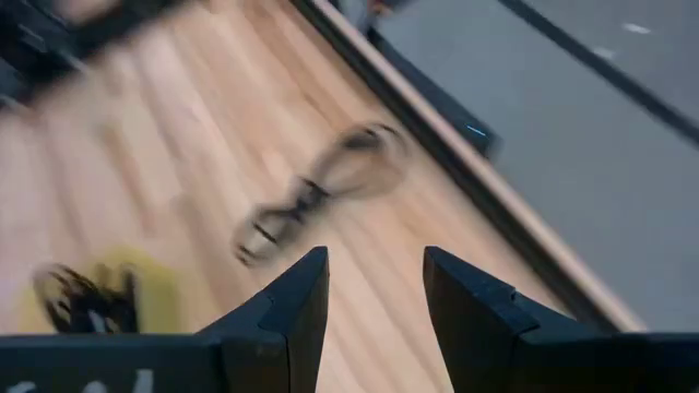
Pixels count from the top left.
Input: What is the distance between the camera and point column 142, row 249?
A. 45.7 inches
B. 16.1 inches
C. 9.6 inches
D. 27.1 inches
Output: B
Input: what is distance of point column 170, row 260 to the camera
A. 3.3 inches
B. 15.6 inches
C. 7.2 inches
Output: B
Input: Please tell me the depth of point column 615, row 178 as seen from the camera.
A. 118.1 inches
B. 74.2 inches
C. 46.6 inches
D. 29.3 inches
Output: C
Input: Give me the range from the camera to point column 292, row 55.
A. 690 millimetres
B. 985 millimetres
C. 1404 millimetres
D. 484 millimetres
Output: D
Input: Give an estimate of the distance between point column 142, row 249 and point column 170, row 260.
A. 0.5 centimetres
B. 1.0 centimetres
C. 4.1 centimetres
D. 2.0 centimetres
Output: C
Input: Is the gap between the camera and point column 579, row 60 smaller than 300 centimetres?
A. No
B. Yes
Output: B
